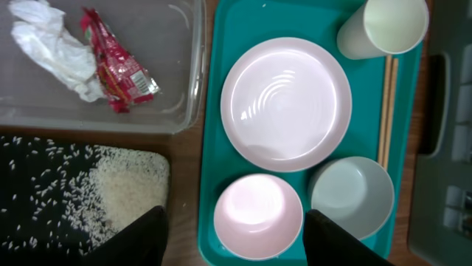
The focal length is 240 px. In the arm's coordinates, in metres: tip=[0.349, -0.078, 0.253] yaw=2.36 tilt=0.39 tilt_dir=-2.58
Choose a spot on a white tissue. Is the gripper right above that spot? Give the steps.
White tissue: at (51, 47)
Where the gripper would land: (219, 142)
Gap right in the picture ≈ -0.201 m
Gap up in the picture ≈ 0.119 m
Picture right, in the arm's axes = (cos(yaw), sin(yaw)) = (cos(2.36), sin(2.36)) = (-0.710, 0.704)
Picture up, in the arm's axes = (-sin(yaw), cos(yaw)) = (-0.704, -0.710)
Move = gap right * picture right + gap up * picture up = -0.201 * (-0.710, 0.704) + 0.119 * (-0.704, -0.710) = (0.059, -0.226) m
Target = tip + move = (0.349, -0.078) + (0.059, -0.226) = (0.408, -0.304) m
Length of the move = sqrt(0.059^2 + (-0.226)^2) = 0.234 m
Lined up (within 0.02 m)? 0.234 >= 0.02, so no
